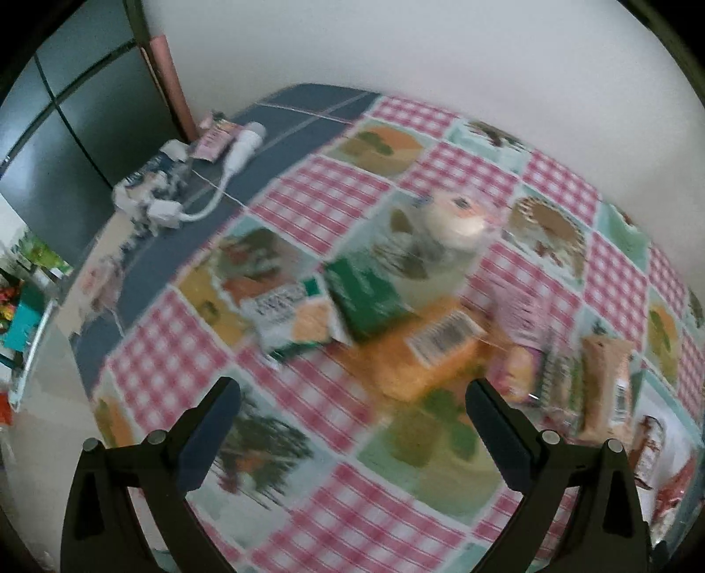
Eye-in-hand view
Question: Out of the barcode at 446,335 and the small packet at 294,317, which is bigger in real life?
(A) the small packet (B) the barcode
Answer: A

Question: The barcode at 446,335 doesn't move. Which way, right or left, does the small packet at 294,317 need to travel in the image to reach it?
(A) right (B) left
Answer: A

